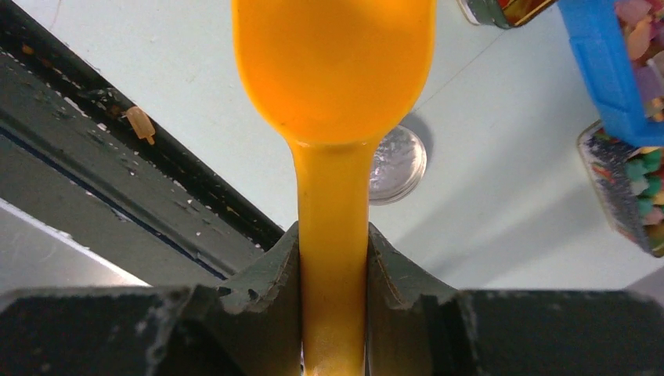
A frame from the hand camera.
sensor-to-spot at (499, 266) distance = 42.6 centimeters.
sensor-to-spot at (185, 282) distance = 36.6 centimeters.
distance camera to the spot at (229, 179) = 32.1 centimeters.
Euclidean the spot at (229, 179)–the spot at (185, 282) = 13.5 centimeters.
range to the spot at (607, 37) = 24.5 centimeters.
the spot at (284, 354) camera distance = 8.6 centimeters.
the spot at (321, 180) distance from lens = 10.2 centimeters.
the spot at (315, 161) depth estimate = 10.1 centimeters.
